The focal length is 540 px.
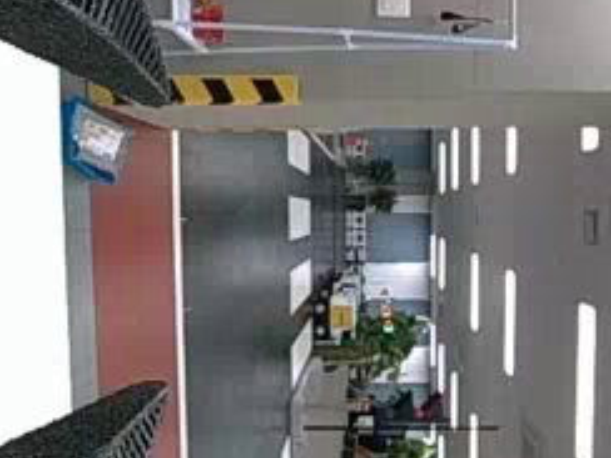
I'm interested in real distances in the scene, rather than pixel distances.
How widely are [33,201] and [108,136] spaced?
164.1cm

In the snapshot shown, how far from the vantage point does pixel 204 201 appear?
12.077 feet

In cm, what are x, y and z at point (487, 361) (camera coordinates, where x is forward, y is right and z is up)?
(748.8, 261.6, -191.6)

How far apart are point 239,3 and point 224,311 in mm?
2480

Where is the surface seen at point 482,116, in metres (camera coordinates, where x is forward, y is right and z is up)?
(2.418, 0.813, 0.519)

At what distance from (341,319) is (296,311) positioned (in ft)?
5.724

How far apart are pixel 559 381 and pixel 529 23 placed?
3.614 meters

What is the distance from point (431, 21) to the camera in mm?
2009

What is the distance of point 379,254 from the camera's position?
1272.1 centimetres

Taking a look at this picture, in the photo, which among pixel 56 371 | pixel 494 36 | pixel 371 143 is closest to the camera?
pixel 56 371

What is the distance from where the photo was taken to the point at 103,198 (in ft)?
8.692

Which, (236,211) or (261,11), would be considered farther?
(236,211)

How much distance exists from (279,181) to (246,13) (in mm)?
4118

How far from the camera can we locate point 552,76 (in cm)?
193.1

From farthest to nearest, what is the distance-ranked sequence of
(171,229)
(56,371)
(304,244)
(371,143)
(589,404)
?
(371,143)
(304,244)
(589,404)
(171,229)
(56,371)

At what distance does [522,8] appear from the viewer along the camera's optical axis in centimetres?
194.1

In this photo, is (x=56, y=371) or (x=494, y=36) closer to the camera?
(x=56, y=371)

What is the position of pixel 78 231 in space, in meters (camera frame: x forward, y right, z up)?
(2.337, -0.901, -0.012)

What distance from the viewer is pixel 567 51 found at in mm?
1920

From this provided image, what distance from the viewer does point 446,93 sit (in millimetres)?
2005

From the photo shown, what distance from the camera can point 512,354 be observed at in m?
6.102

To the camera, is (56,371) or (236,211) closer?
(56,371)

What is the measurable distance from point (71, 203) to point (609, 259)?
3.262 metres
